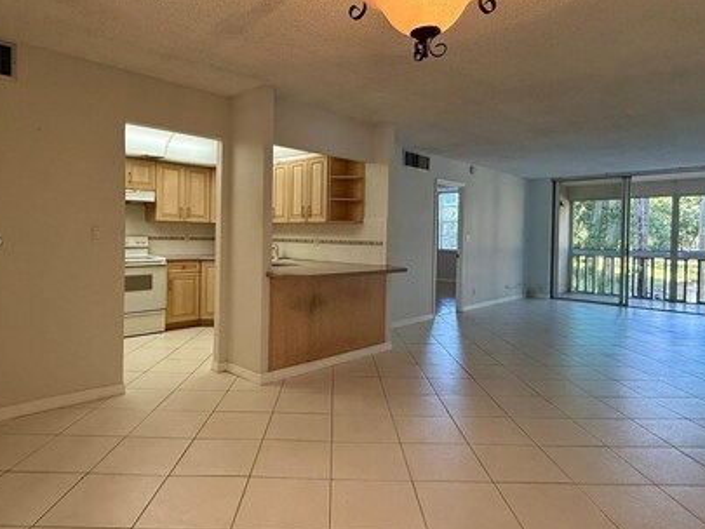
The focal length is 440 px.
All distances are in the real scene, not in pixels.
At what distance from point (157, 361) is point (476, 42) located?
392cm

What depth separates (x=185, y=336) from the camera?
17.5 feet

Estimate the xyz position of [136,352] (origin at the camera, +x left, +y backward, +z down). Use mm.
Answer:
(2277, -4584, 910)

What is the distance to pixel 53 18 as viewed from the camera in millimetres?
2389

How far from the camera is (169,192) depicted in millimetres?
5631

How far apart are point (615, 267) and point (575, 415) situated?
636cm

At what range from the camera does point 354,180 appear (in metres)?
5.14

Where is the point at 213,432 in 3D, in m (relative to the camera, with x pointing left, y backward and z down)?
(0.89, -2.83, 1.06)

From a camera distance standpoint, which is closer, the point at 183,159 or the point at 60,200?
the point at 60,200

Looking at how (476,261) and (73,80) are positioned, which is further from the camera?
(476,261)

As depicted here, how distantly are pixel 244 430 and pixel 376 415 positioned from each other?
925mm

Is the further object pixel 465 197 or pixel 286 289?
pixel 465 197

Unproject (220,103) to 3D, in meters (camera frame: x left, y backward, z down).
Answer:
(1.19, -3.82, -1.45)

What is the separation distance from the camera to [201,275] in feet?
19.2

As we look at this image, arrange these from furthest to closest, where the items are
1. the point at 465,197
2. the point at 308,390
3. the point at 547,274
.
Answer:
the point at 547,274
the point at 465,197
the point at 308,390

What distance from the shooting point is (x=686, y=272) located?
26.0ft

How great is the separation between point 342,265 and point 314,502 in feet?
10.3

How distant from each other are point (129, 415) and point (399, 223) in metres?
4.13

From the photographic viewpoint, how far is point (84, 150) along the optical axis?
10.1 ft

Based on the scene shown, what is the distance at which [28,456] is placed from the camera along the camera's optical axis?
8.00 feet

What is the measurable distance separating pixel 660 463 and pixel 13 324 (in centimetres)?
407

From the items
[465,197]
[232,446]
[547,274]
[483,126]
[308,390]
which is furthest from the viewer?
[547,274]

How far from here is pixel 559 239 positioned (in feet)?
29.3
